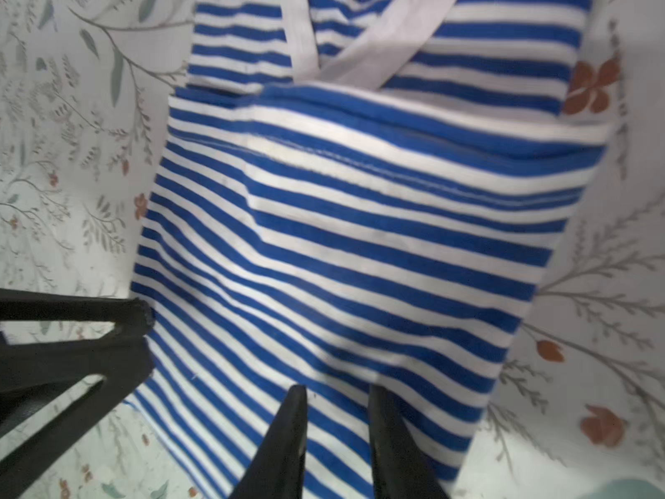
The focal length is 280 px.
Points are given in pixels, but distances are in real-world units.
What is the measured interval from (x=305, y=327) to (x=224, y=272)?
0.05m

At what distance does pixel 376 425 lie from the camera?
0.08 metres

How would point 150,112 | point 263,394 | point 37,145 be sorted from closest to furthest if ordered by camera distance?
1. point 263,394
2. point 150,112
3. point 37,145

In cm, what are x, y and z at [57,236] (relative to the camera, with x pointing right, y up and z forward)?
(-23.6, 1.0, 24.4)

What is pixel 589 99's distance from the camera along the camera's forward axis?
85mm

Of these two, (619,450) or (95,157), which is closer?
(619,450)

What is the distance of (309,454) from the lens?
11.7 centimetres

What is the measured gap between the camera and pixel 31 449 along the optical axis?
90mm

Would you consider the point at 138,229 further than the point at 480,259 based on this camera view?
Yes

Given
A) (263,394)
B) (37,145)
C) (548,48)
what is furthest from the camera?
(37,145)

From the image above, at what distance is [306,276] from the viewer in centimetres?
11.3

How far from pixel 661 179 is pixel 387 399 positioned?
0.331 ft

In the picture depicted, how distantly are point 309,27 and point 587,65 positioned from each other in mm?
102

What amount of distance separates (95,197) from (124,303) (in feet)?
0.40

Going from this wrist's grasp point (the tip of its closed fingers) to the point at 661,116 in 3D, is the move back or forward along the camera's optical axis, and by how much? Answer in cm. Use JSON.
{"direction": "back", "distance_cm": 1.7}

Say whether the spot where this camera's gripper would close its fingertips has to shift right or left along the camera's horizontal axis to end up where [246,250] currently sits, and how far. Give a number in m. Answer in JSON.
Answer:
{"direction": "left", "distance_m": 0.039}

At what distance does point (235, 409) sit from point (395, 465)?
4.05 inches

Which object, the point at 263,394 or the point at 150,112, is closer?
the point at 263,394

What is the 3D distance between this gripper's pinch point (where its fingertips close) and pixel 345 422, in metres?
0.02

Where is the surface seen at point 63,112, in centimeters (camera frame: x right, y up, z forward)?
(-22.3, 10.7, 23.3)

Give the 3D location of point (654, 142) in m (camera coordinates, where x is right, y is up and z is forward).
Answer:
(0.095, 0.030, 0.079)

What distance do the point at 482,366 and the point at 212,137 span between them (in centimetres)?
14.3

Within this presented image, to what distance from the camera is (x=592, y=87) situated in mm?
85

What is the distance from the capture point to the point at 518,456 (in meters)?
0.10

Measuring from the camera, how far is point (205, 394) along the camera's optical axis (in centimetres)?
14.7

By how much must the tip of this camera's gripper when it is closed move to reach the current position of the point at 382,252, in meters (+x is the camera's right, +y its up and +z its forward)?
(0.017, 0.047, 0.005)

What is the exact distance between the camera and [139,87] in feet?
0.61
